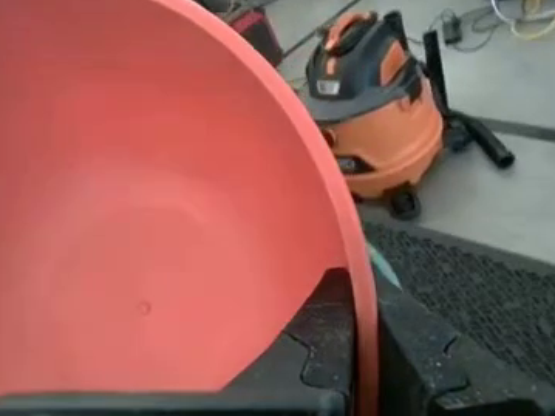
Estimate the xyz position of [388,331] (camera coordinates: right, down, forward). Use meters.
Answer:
(0.017, 0.019, 0.076)

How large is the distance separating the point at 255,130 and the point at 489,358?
0.245 feet

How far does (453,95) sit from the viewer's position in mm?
2160

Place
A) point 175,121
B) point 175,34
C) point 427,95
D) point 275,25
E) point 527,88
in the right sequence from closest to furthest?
point 175,34
point 175,121
point 427,95
point 527,88
point 275,25

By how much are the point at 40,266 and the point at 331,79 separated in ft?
4.98

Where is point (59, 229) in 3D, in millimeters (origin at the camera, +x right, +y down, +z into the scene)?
(-63, 6, 150)

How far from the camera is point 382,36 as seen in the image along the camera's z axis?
158.3 centimetres

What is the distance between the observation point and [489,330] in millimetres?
709

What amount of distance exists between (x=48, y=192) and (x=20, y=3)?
54 mm

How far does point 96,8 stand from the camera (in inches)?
4.41

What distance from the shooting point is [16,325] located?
0.490ft

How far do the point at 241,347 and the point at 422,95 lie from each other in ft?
5.35

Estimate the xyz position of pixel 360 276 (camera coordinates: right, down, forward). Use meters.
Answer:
(0.015, 0.012, 0.089)

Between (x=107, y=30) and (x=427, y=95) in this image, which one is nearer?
(x=107, y=30)

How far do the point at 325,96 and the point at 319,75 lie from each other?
0.08 meters

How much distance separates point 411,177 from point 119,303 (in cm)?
161.2

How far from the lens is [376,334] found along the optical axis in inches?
3.29

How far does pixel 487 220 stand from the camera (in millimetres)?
1560

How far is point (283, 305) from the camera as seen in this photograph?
0.13 metres

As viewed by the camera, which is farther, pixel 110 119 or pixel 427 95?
pixel 427 95

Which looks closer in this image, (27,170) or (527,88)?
(27,170)

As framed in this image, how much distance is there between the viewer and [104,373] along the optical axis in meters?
0.15

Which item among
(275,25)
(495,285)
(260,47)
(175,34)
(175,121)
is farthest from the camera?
(275,25)
